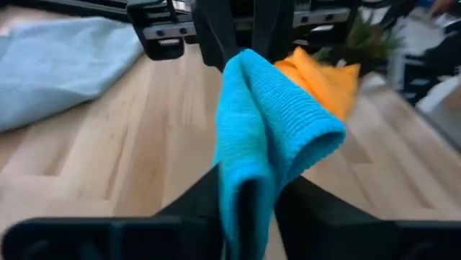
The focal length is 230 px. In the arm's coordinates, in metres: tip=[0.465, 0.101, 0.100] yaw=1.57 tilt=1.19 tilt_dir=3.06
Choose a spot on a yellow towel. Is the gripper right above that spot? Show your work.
Yellow towel: at (330, 82)
Going straight down, the gripper lands at: (253, 173)
Gap right in the picture: about 0.167 m
Gap up in the picture: about 0.270 m
Picture right, in the arm's axes = (cos(yaw), sin(yaw)) = (cos(1.57), sin(1.57)) = (0.001, 1.000)
Picture up, in the arm's axes = (-sin(yaw), cos(yaw)) = (-1.000, 0.001)
Move = gap right * picture right + gap up * picture up = 0.167 * (0.001, 1.000) + 0.270 * (-1.000, 0.001) = (-0.270, 0.167) m
New position = tip + move = (0.465, 0.101) + (-0.270, 0.167) = (0.195, 0.268) m
Distance to move = sqrt((-0.270)^2 + 0.167^2) = 0.317 m
Lined up (within 0.02 m)? 0.317 >= 0.02, so no
